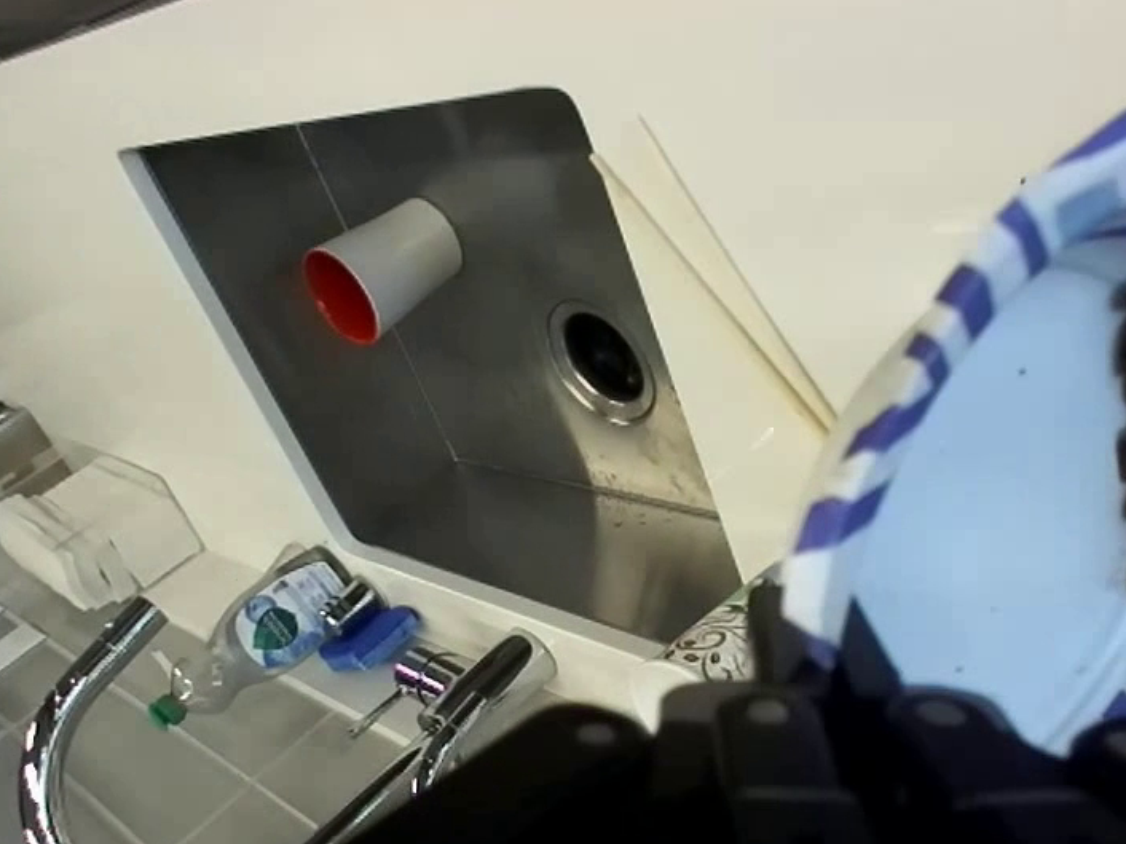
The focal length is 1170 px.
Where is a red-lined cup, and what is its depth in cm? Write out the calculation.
Position in the image: (388, 260)
Opposite edges: (320, 308), (455, 233)
Span in pixels = √((455 − 320)² + (308 − 233)²) = 154 px
Physical span ≈ 13.1 cm
Depth = focal length × physical span ÷ span in pixels = 1170 × 13.1 ÷ 154 = 99.5 cm
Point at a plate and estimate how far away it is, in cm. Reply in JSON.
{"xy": [962, 532], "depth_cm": 18.3}
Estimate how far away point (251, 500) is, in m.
1.24
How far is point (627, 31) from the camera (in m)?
0.50
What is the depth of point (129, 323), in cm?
116.7
